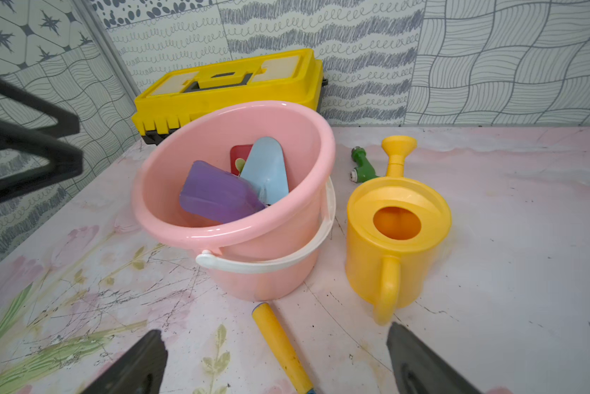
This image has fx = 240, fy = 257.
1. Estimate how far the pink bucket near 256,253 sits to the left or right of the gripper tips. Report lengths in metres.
0.016 to the left
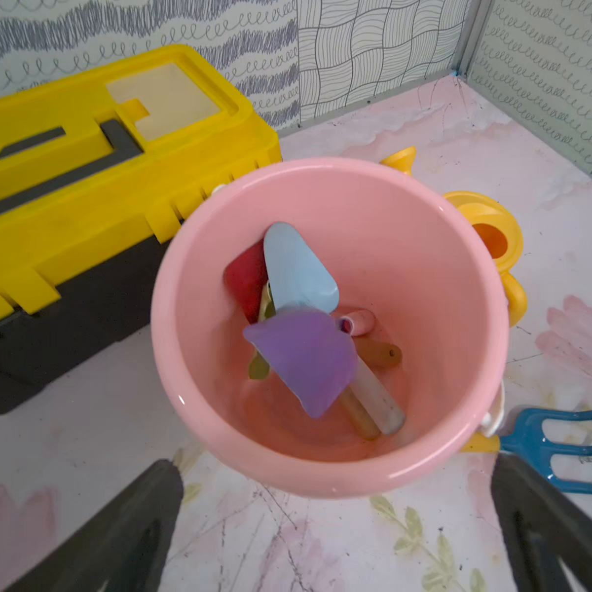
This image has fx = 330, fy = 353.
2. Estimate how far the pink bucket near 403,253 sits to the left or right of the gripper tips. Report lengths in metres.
0.059 to the right
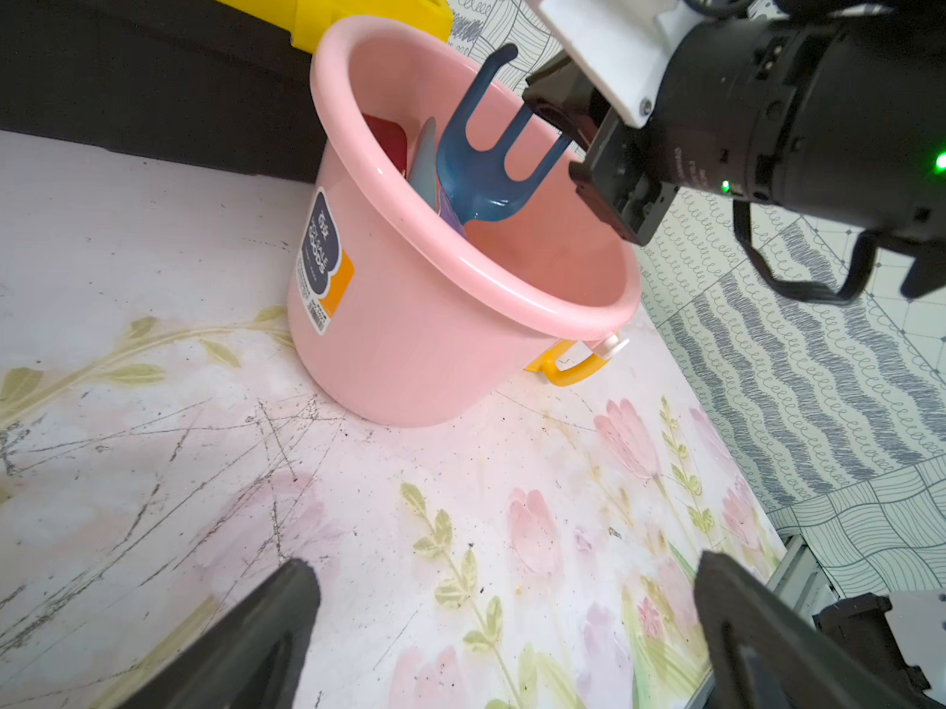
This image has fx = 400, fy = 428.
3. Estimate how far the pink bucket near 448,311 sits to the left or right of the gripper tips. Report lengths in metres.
0.028 to the left
